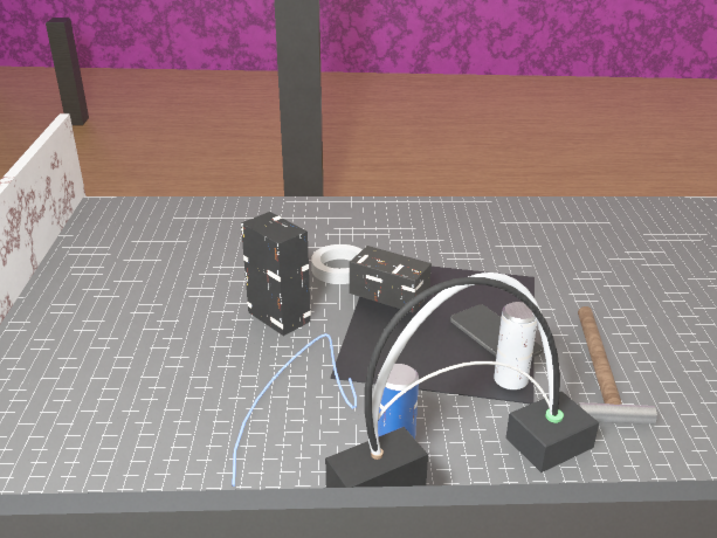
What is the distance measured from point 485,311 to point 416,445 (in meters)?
0.478

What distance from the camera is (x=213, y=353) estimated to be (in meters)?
1.267

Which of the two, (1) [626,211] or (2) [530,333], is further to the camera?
(1) [626,211]

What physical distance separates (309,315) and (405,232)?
0.376 m

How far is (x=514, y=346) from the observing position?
1138 mm

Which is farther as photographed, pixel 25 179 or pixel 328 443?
pixel 25 179

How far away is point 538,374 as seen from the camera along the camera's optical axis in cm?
122.1

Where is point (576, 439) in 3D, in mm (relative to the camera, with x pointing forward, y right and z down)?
(1044, 297, 232)

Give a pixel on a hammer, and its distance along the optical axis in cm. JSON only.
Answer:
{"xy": [607, 381], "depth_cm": 116.7}

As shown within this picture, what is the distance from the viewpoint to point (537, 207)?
67.90 inches

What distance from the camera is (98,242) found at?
1578mm

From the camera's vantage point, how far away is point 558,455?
1041 millimetres

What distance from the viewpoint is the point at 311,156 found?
2.627 meters

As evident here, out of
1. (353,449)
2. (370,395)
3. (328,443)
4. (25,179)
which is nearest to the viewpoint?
(370,395)

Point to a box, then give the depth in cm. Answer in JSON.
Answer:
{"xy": [387, 277], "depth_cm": 135.4}

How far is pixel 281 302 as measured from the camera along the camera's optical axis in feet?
4.173

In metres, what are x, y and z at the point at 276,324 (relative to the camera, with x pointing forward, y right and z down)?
(1.310, -0.138, 0.094)

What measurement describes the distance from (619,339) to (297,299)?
21.66 inches

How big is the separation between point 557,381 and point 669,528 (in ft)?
1.384
